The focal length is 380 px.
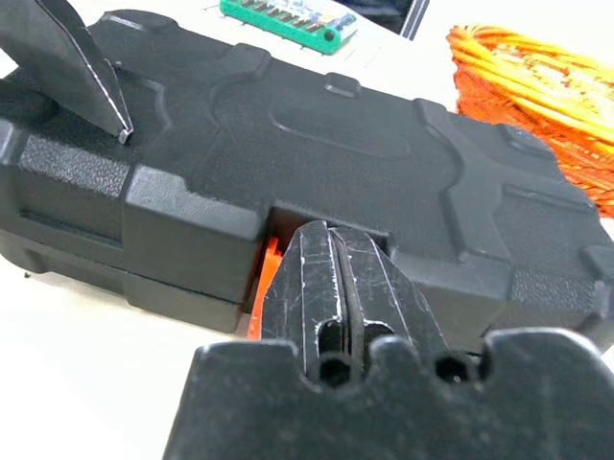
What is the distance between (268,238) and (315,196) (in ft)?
0.066

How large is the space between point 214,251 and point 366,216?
49mm

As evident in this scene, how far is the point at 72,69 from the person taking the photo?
109 mm

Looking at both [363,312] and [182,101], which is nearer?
[363,312]

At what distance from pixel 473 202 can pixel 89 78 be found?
0.138 meters

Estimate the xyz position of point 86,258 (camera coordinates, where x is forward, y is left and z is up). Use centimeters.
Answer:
(12.6, 7.3, -1.0)

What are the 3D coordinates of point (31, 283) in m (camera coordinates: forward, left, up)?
(0.140, 0.103, -0.021)

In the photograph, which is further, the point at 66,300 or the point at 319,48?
the point at 319,48

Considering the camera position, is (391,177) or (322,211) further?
(391,177)

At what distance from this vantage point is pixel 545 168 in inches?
7.38

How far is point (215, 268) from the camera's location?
11.9cm

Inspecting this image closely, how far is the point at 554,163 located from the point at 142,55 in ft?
0.670

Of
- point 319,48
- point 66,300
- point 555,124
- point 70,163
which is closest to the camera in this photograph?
point 70,163

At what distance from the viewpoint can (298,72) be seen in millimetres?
188

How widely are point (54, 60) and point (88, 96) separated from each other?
0.046ft

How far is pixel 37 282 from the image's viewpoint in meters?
0.141

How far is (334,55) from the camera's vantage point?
1.257ft

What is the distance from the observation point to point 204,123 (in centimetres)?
13.4

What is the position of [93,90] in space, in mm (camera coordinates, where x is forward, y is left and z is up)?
(110, 62, 40)

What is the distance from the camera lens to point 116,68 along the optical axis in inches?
5.70

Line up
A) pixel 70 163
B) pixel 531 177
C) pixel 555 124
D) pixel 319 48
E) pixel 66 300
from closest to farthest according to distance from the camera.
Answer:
pixel 70 163 → pixel 66 300 → pixel 531 177 → pixel 555 124 → pixel 319 48

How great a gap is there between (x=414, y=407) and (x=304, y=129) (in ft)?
0.400

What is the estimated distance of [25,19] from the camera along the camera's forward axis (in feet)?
0.348
